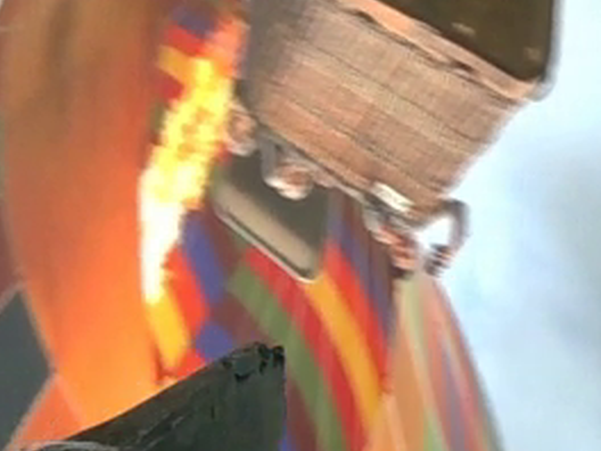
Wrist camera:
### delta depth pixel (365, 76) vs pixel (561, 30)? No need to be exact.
about 4 centimetres

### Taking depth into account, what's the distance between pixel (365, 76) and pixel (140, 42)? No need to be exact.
about 9 centimetres

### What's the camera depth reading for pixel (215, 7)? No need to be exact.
about 27 centimetres

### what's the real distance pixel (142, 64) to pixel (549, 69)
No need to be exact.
about 14 centimetres

